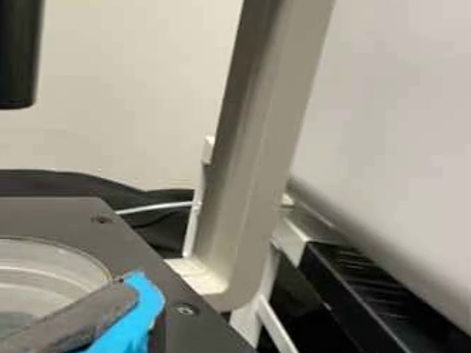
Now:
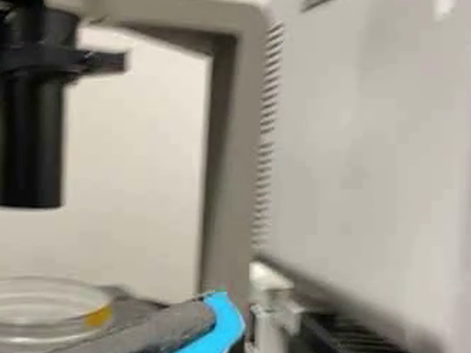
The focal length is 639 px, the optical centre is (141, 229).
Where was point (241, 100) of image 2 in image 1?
out of view
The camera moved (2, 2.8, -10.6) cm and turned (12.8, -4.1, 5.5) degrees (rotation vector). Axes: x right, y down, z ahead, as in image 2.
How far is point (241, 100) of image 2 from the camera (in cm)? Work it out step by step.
Match in image 1: out of view, so can't triangulate
Estimated depth ~ 37.2 cm
